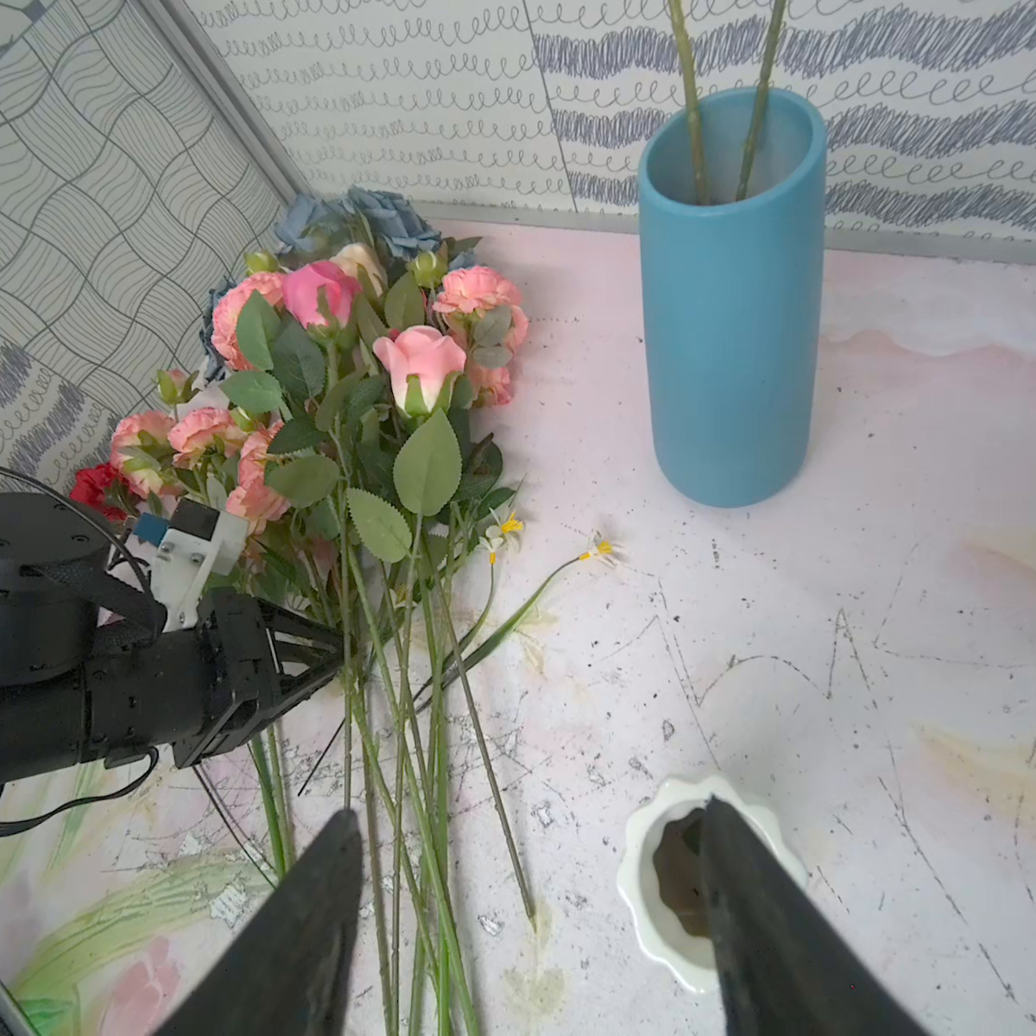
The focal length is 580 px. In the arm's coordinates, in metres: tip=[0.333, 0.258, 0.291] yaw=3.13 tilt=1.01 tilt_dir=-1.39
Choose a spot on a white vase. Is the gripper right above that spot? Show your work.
White vase: at (634, 860)
Where the gripper would land: (619, 850)
Error right in the picture ≈ 0.005 m
Error up in the picture ≈ -0.002 m
Picture right, in the arm's axes = (cos(yaw), sin(yaw)) = (cos(3.13), sin(3.13)) = (-1.000, 0.012)
Picture up, in the arm's axes = (-sin(yaw), cos(yaw)) = (-0.012, -1.000)
Move = error right × picture right + error up × picture up = 0.005 × (-1.000, 0.012) + (-0.002) × (-0.012, -1.000) = (-0.005, 0.002) m
New position = tip + move = (0.333, 0.258) + (-0.005, 0.002) = (0.328, 0.260) m
Length of the move = √((-0.005)² + 0.002²) = 0.005 m
Lined up (within 0.02 m)? 0.005 < 0.02, so yes
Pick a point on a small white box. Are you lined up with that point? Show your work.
Small white box: at (193, 548)
Where the gripper would land: (619, 850)
Error right in the picture ≈ -0.261 m
Error up in the picture ≈ 0.154 m
Picture right, in the arm's axes = (cos(yaw), sin(yaw)) = (cos(3.13), sin(3.13)) = (-1.000, 0.012)
Picture up, in the arm's axes = (-sin(yaw), cos(yaw)) = (-0.012, -1.000)
Move = error right × picture right + error up × picture up = -0.261 × (-1.000, 0.012) + 0.154 × (-0.012, -1.000) = (0.259, -0.157) m
New position = tip + move = (0.333, 0.258) + (0.259, -0.157) = (0.592, 0.101) m
Length of the move = √(0.259² + (-0.157)²) = 0.303 m
Lined up (within 0.02 m)? 0.303 ≥ 0.02, so no
